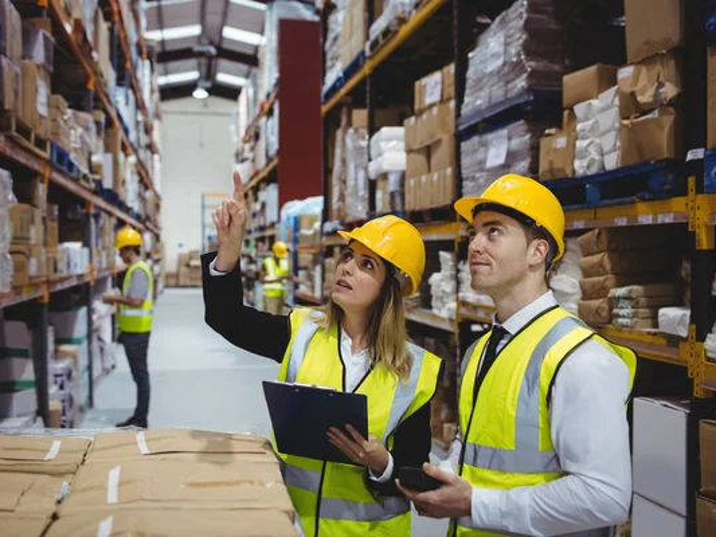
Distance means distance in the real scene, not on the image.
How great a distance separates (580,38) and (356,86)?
333 cm

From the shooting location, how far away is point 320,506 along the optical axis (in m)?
2.08

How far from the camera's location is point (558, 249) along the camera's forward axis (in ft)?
6.79

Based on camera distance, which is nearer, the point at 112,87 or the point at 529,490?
the point at 529,490

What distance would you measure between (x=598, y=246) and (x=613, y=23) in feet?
5.46

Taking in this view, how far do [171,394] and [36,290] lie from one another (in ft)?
10.8

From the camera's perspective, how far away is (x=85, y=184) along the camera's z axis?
6434 millimetres

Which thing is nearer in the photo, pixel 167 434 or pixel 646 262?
pixel 167 434

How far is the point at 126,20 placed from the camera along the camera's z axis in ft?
31.8

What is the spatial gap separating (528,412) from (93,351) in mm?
6508

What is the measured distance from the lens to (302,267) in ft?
36.8

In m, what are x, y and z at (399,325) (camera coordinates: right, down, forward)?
(0.14, 0.19, 2.28)

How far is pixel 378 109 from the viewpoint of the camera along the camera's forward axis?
7.24 m

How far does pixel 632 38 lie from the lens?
3.05 m

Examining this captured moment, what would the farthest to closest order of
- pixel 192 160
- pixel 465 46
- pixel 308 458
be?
pixel 192 160 > pixel 465 46 > pixel 308 458

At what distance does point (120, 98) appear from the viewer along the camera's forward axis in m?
9.44

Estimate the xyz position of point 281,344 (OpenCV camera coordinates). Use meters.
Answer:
(-0.27, 0.27, 2.42)

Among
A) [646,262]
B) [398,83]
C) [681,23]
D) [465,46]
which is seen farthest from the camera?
[398,83]

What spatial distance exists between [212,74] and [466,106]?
24.5 metres

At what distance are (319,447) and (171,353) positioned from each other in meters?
8.66

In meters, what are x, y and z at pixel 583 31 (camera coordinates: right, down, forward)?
(1.33, -1.40, 4.05)

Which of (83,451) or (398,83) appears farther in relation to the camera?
(398,83)

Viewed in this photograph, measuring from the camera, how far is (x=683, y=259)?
325 centimetres
